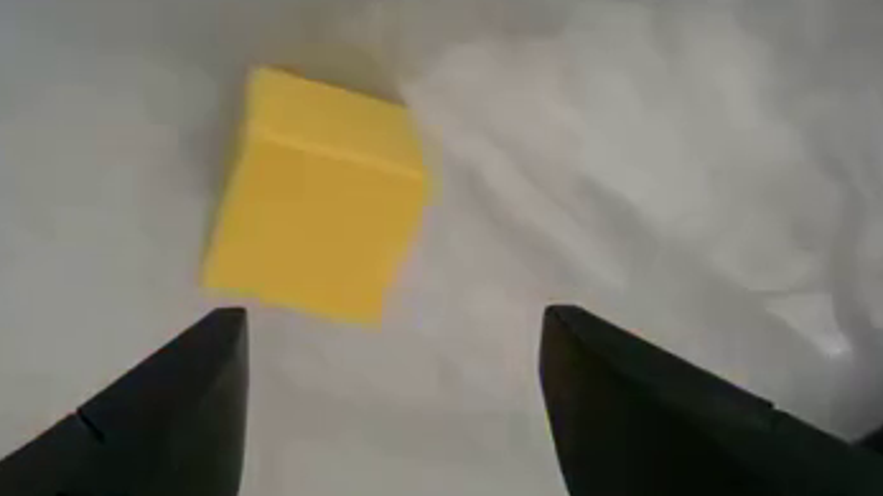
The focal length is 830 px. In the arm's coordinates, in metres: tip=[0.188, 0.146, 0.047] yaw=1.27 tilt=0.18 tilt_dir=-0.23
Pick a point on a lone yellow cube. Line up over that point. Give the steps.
Lone yellow cube: pixel (319, 194)
Spot straight below the gripper: (403, 269)
Gap right in the picture ≈ -0.012 m
Gap up in the picture ≈ 0.012 m
Picture right, in the arm's axes = (cos(yaw), sin(yaw)) = (cos(1.27), sin(1.27)) = (0.296, 0.955)
Picture up, in the arm's axes = (-sin(yaw), cos(yaw)) = (-0.955, 0.296)
Move = gap right * picture right + gap up * picture up = -0.012 * (0.296, 0.955) + 0.012 * (-0.955, 0.296) = (-0.015, -0.008) m
Goal = tip + move = (0.188, 0.146) + (-0.015, -0.008) = (0.173, 0.138) m
Distance to move = sqrt((-0.015)^2 + (-0.008)^2) = 0.017 m
Lined up to begin with (within 0.02 m)? 0.017 < 0.02, so yes
